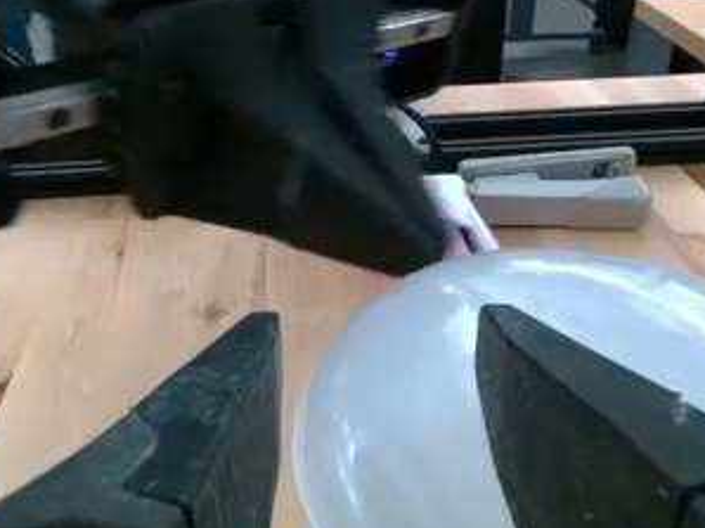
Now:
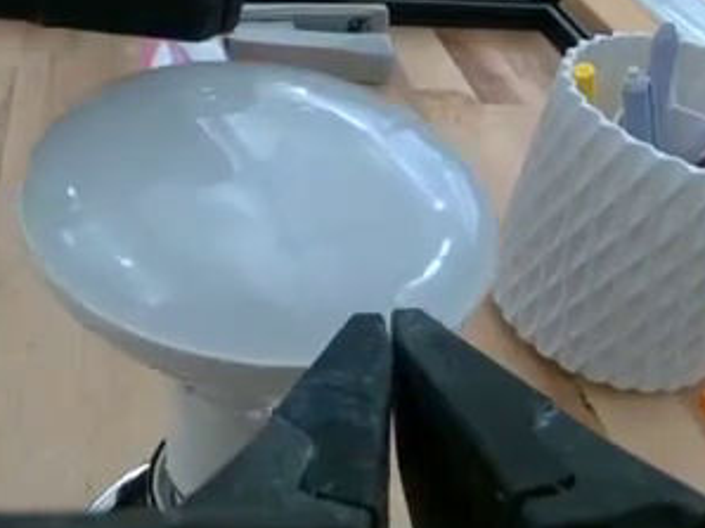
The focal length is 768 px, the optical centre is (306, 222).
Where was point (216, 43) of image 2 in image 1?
[463, 199]
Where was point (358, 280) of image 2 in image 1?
out of view
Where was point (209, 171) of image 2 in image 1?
hidden
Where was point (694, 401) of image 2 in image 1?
out of view
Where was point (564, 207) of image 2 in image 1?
out of view
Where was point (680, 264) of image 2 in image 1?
out of view
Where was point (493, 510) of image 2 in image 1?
on the gripper
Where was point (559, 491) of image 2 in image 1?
on the gripper
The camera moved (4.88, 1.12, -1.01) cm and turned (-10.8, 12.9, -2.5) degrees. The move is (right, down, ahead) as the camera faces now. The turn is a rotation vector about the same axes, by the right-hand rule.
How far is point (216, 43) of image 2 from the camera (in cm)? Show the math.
Same point in image 1: (463, 199)
Lens distortion: small
With the camera's turn undone = (463, 199) rotated by (10.8, -12.9, 2.5) degrees = (293, 56)
Shift in x = 293 - 216 = 77 px
Pixels from centre = 293 - 306 = -13 px
Depth = (focal length * move right - pixels from centre * move ahead) / shift = (768 * 4.88 - (-13) * (-1.01)) / 77 = (3747.84 - 13.13) / 77 = 3734.71 / 77 = 48.5 cm
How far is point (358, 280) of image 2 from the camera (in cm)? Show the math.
Same point in image 1: out of view, so can't triangulate
Depth: about 13.9 cm
